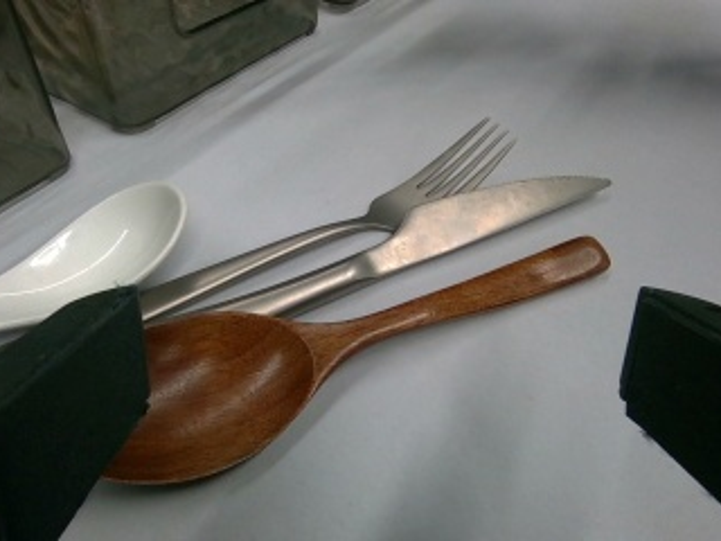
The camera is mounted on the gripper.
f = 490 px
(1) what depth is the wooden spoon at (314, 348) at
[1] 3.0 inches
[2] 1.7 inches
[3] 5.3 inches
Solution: [3] 5.3 inches
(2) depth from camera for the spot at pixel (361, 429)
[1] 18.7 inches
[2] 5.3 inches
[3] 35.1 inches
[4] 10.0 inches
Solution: [2] 5.3 inches
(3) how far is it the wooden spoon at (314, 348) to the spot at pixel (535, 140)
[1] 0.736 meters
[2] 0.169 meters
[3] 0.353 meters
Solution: [2] 0.169 meters
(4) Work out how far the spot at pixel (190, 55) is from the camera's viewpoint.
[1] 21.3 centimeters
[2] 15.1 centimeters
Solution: [1] 21.3 centimeters
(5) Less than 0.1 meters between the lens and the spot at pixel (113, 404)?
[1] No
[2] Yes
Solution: [2] Yes
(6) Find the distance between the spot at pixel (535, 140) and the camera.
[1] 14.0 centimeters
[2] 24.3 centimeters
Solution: [2] 24.3 centimeters
